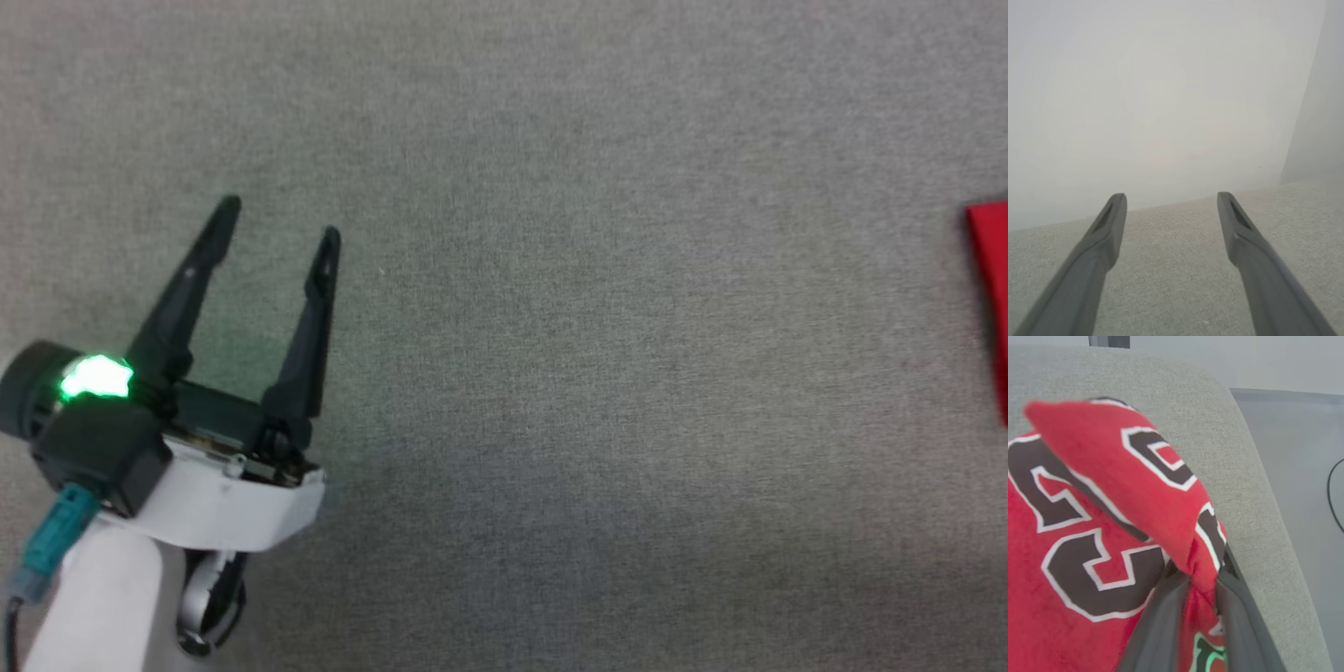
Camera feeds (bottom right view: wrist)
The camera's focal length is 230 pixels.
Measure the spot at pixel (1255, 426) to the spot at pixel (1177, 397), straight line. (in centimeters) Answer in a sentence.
Going straight from the spot at pixel (1255, 426) to the spot at pixel (1177, 397) covers 47.8 centimeters.
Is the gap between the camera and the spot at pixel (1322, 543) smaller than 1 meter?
yep
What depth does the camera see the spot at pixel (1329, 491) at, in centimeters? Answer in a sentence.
Relative to the camera, the spot at pixel (1329, 491) sits at a depth of 60.9 centimeters.
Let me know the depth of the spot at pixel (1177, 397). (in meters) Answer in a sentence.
From where the picture was taken, the spot at pixel (1177, 397) is about 0.257 meters away.
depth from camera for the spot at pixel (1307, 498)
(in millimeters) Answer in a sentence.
The spot at pixel (1307, 498) appears at a camera distance of 595 millimeters.
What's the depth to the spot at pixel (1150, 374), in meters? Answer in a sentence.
From the viewpoint of this photo, the spot at pixel (1150, 374) is 0.262 meters away.
